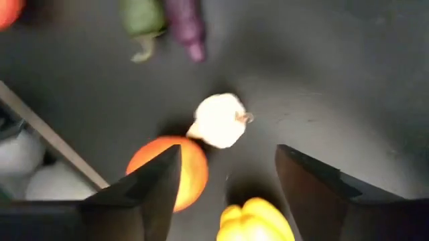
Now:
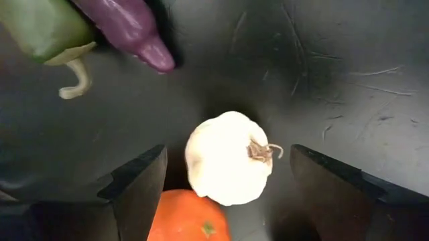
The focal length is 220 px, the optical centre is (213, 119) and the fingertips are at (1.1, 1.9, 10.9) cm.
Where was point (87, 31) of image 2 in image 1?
[163, 24]
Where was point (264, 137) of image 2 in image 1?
[243, 110]
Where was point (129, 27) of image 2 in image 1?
[188, 31]
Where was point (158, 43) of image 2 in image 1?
[199, 44]
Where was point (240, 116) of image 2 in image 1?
[234, 96]
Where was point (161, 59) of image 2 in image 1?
[198, 54]
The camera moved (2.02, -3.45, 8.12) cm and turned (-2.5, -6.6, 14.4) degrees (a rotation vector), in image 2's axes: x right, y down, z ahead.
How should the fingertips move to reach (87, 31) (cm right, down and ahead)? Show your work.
In image 1: (163, 24)
Lens distortion: small
Without the rotation = (163, 24) rotated by (2.5, 6.6, -14.4) degrees = (165, 27)
Parallax in x = 165 - 87 = 78 px
Pixels from centre = 165 - 213 = -48 px
Depth = (focal length * move right - pixels from centre * move ahead) / parallax = (220 * 2.02 - (-48) * 8.12) / 78 = (444.4 - (-389.76)) / 78 = 834.16 / 78 = 10.7 cm
Right of the camera = (x - centre x) * depth / focal length = (87 - 213) * 10.7 / 220 = -6.1 cm
Down from the camera = (y - centre y) * depth / focal length = (31 - 119) * 10.7 / 220 = -4.3 cm
From the fingertips = (right, down, depth) - fingertips = (-6.1, -4.3, 10.7) - (1.1, 1.9, 10.9) = (-7.2, -6.2, -0.2) cm
Between the fingers? no
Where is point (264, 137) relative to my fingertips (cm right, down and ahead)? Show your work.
In image 1: (243, 110)
Lens distortion: small
Without the rotation = (243, 110) rotated by (2.5, 6.6, -14.4) degrees = (265, 90)
Parallax in y = 90 - 137 = -47 px
Pixels from centre = 90 - 119 = -29 px
Depth = (focal length * move down - pixels from centre * move ahead) / parallax = (220 * (-3.45) - (-29) * 8.12) / (-47) = (-759 - (-235.48)) / (-47) = -523.52 / (-47) = 11.1 cm
Right of the camera = (x - centre x) * depth / focal length = (264 - 213) * 11.1 / 220 = 2.6 cm
Down from the camera = (y - centre y) * depth / focal length = (137 - 119) * 11.1 / 220 = 0.9 cm
From the fingertips = (right, down, depth) - fingertips = (2.6, 0.9, 11.1) - (1.1, 1.9, 10.9) = (1.5, -1.0, 0.2) cm
Between the fingers? maybe
